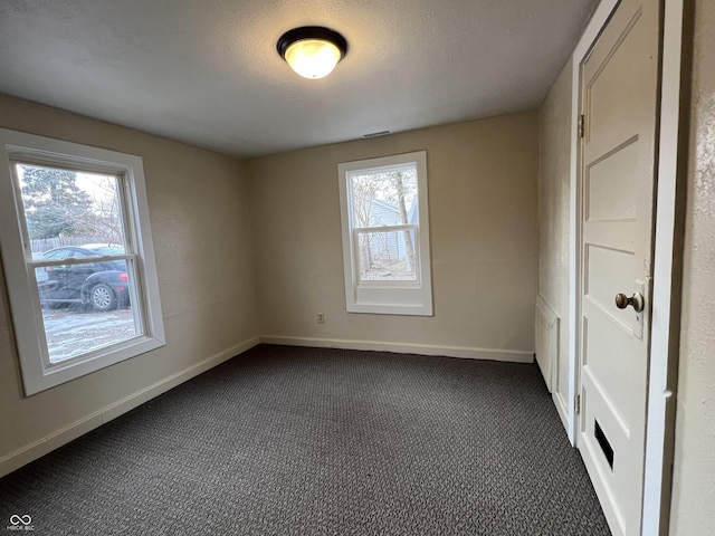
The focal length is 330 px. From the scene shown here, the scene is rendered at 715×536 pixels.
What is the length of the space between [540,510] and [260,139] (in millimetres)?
3397

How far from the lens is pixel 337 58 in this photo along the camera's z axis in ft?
5.60

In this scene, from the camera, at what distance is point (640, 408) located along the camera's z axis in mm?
1096

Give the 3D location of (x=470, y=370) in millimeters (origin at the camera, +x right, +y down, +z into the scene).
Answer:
(1041, 938, 3008)

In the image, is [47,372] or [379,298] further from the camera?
[379,298]

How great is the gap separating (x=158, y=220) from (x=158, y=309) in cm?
80

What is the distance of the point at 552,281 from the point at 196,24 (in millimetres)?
2605

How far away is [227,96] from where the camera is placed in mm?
2221

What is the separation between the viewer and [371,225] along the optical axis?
3564 millimetres

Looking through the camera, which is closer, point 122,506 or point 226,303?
point 122,506

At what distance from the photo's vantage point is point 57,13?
53.2 inches

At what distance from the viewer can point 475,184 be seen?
308 cm

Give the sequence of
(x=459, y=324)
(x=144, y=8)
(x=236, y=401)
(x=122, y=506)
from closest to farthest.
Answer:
1. (x=144, y=8)
2. (x=122, y=506)
3. (x=236, y=401)
4. (x=459, y=324)

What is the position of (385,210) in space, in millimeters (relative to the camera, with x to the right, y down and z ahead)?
(303, -612, 3484)

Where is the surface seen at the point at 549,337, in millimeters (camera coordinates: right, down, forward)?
(1420, 518, 2430)

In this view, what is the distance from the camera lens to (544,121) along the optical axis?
263 centimetres

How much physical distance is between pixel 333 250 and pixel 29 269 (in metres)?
2.43

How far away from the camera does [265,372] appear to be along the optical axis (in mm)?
3240

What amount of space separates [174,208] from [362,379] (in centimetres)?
237

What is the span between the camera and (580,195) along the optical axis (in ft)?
5.62

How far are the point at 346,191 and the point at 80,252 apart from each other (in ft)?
7.66

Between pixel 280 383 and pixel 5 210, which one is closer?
pixel 5 210

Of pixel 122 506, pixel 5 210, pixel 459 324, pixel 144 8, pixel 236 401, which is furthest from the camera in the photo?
pixel 459 324
